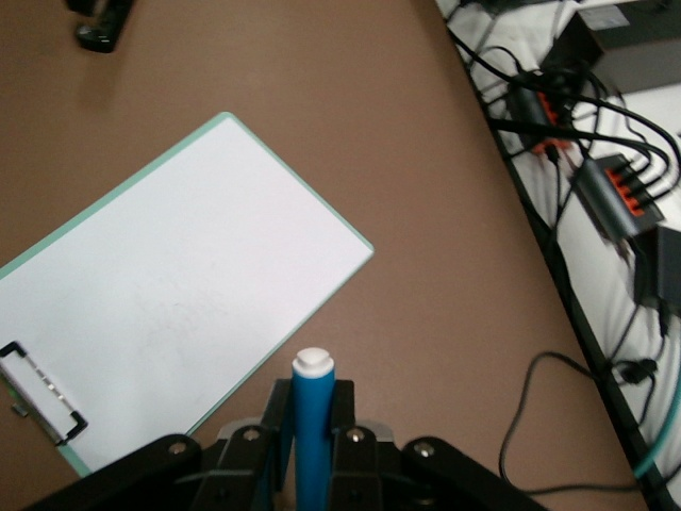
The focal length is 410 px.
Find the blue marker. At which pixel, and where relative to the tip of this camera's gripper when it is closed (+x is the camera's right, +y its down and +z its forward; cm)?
[313, 447], offset (0.0, 0.8, -1.7)

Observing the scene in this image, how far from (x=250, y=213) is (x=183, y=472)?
1.055ft

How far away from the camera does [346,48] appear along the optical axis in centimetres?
49.0

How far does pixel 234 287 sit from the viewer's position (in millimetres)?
381

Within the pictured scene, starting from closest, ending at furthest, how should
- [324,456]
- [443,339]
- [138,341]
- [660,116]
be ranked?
[324,456] → [138,341] → [443,339] → [660,116]

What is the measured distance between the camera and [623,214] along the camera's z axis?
43.8 cm

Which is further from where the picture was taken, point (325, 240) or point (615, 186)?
point (615, 186)

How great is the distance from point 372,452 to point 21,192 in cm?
43.2

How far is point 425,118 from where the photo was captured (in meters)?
0.472

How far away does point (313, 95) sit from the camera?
462mm

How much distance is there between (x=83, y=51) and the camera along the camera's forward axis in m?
0.443

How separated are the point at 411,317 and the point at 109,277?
0.280 meters

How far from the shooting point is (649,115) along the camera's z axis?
519 mm

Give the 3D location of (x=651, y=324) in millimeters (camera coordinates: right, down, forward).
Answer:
(323, 70, 426)

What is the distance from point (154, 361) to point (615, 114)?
58.7 cm

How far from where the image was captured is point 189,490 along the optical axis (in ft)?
0.345

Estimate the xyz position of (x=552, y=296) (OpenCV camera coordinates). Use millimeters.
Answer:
(215, 40, 421)

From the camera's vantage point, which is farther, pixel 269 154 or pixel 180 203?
pixel 269 154
